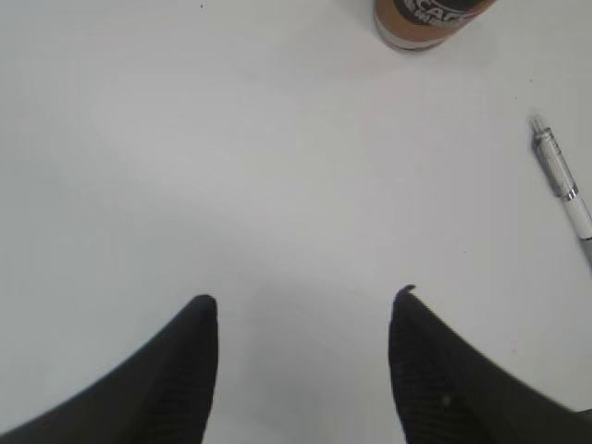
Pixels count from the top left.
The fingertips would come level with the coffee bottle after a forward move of 7.6 inches.
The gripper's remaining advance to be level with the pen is 8.4 inches.
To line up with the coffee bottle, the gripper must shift right.
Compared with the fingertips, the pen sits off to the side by 6.7 inches right.
